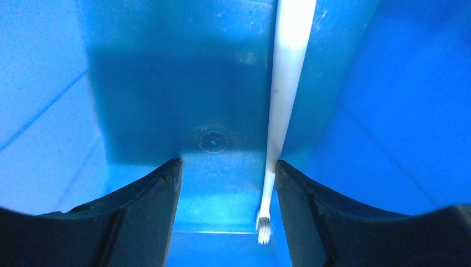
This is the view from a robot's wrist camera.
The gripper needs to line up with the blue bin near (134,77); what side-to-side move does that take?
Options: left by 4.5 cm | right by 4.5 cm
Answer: left by 4.5 cm
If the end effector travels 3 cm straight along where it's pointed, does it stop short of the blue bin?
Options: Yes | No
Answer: No
